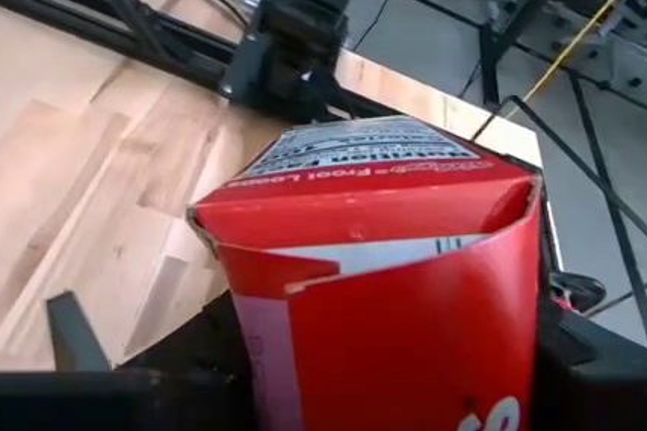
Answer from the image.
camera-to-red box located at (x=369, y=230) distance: 6 cm.
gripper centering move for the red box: Left: 1 cm, up: 3 cm.
